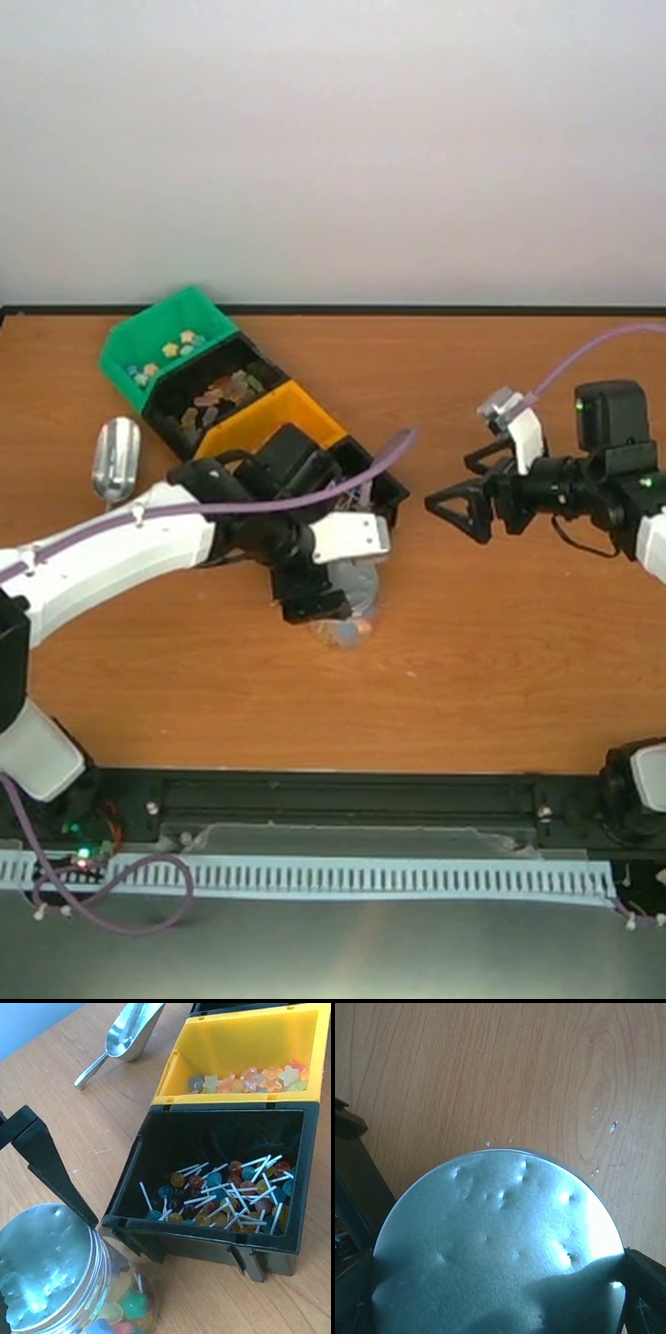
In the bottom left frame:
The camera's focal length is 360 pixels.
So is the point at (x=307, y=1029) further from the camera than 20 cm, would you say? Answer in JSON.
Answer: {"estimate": true}
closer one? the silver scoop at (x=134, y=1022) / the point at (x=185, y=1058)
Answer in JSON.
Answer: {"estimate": "point at (x=185, y=1058)"}
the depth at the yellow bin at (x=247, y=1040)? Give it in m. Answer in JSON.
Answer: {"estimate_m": 0.366}
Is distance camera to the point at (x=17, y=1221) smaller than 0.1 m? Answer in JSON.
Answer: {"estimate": false}
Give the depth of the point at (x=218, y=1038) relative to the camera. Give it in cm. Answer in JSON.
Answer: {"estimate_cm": 37.6}
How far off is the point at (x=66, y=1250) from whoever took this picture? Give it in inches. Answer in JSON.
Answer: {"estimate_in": 8.7}
